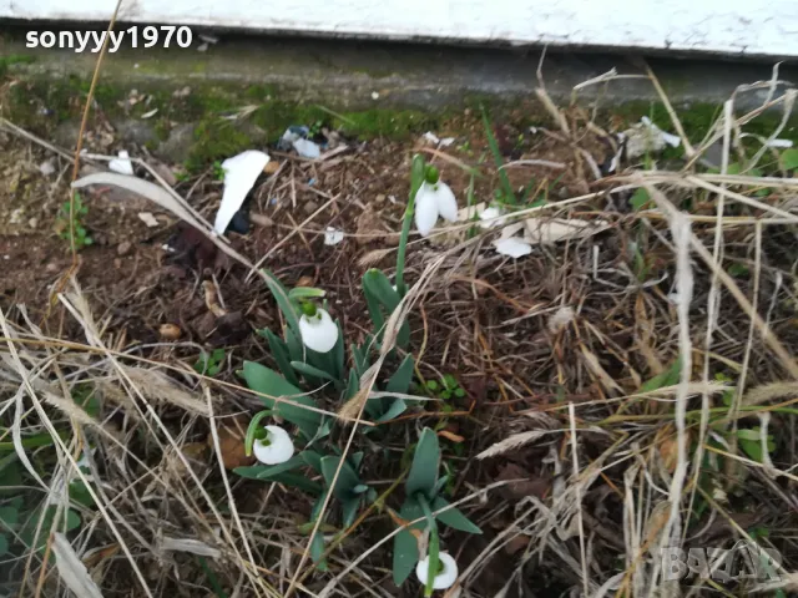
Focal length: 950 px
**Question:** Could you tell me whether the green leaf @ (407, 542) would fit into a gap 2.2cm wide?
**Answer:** Yes.

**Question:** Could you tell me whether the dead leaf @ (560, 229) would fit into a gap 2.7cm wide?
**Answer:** Yes.

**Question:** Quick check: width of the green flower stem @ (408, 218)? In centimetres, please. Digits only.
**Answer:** 0.3

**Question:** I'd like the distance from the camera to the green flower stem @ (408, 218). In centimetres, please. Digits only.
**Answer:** 44.6

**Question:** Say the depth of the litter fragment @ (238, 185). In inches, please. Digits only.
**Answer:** 23.4

